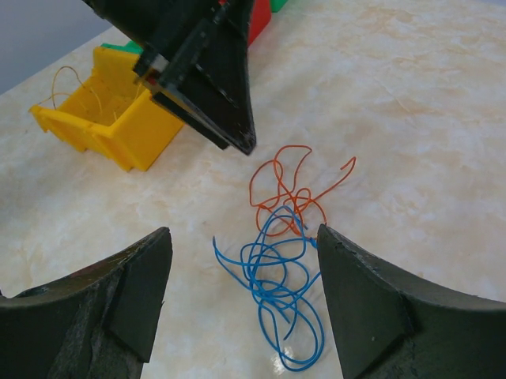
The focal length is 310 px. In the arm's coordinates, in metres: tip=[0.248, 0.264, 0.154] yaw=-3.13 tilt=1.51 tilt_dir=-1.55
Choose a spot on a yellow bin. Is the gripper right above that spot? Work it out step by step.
Yellow bin: pixel (136, 140)
Going straight down, the gripper lands at: (275, 313)
Offset right in the picture ≈ -0.141 m
Offset up in the picture ≈ 0.177 m
Picture right, in the arm's axes = (cos(yaw), sin(yaw)) = (cos(-3.13), sin(-3.13)) = (-1.000, -0.012)
Picture up, in the arm's axes = (-sin(yaw), cos(yaw)) = (0.012, -1.000)
Move = offset right × picture right + offset up × picture up = -0.141 × (-1.000, -0.012) + 0.177 × (0.012, -1.000) = (0.143, -0.175) m
New position = tip + move = (0.248, 0.264) + (0.143, -0.175) = (0.391, 0.089) m
Distance to move = √(0.143² + (-0.175)²) = 0.226 m
Lined up (within 0.02 m)? 0.226 ≥ 0.02, so no
